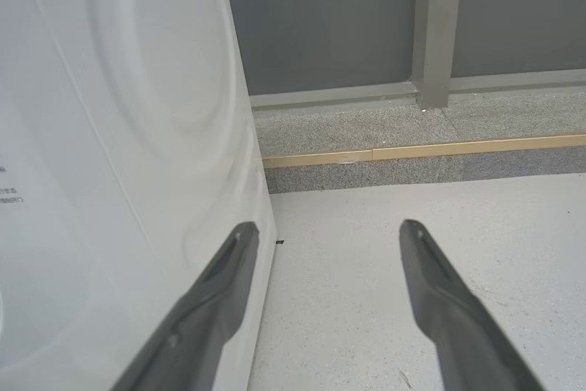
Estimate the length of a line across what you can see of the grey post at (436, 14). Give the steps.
Physical span ≈ 10.6 cm
Edge pixels: (415, 13), (457, 15)
Apparent span = √((457 − 415)² + (15 − 13)²) = 42 px
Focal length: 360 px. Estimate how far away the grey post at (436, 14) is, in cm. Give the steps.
Depth = focal length × physical span / apparent span = 360 × 10.6 / 42 = 90.9 cm
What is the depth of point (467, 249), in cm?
72.9
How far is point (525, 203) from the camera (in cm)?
83.4
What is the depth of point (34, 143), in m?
0.19
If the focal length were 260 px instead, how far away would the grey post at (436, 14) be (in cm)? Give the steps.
Depth = focal length × physical span / apparent span = 260 × 10.6 / 42 = 65.6 cm
